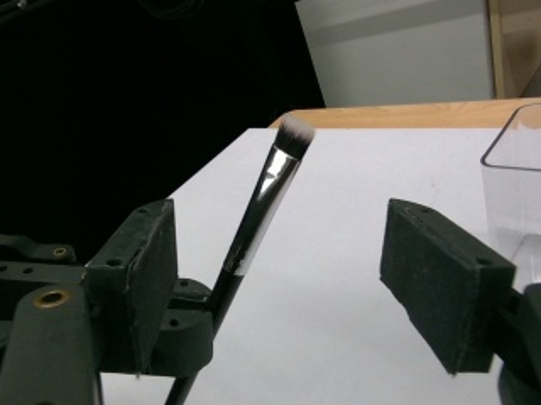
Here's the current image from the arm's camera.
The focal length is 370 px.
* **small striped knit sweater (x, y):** small striped knit sweater not found
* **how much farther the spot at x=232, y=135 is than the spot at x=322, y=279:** 132.5 cm
